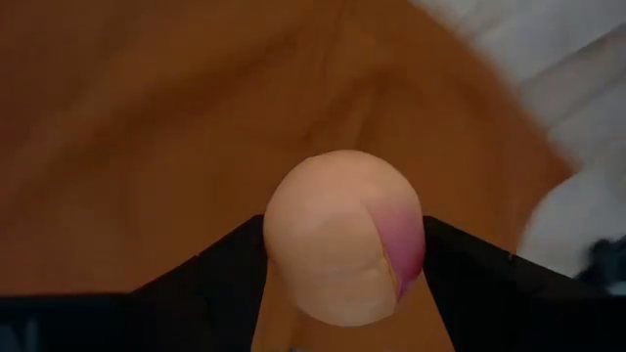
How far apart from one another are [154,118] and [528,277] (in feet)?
0.490

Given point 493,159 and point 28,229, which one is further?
point 493,159

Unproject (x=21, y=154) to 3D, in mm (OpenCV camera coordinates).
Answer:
(-119, -10, 127)

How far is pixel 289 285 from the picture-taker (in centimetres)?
9.0

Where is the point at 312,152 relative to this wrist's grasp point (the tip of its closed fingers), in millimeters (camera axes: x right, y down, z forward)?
(-11, -33, 54)

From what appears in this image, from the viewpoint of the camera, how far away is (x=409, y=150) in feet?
0.652

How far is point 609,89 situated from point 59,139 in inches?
14.58

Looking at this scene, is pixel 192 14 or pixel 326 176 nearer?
pixel 326 176

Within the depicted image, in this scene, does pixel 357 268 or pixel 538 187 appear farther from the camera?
pixel 538 187

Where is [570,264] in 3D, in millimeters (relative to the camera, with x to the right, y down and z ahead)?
(236, 79, 289)

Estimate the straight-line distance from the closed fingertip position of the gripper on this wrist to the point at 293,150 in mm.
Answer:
66

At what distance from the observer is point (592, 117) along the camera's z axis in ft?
0.833

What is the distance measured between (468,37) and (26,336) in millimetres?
232

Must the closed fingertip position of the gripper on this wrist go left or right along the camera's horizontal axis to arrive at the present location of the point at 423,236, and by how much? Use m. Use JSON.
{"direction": "right", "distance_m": 0.022}

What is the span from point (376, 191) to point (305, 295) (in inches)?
1.38

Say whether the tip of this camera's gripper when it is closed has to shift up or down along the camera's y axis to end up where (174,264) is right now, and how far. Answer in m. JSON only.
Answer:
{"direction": "down", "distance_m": 0.023}

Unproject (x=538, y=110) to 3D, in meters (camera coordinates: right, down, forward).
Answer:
(0.166, -0.051, 0.233)

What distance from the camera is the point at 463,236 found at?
0.283 feet

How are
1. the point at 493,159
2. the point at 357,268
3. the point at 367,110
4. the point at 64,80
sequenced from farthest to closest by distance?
the point at 493,159 > the point at 367,110 > the point at 64,80 > the point at 357,268

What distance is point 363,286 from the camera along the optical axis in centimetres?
8.4

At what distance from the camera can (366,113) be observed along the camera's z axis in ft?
0.591

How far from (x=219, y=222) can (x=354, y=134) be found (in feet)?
0.285

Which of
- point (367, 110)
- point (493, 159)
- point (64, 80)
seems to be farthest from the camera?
point (493, 159)

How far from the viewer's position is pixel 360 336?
0.727 feet

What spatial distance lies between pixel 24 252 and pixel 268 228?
0.124 meters

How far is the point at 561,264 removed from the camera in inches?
11.18

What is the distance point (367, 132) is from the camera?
0.604 feet
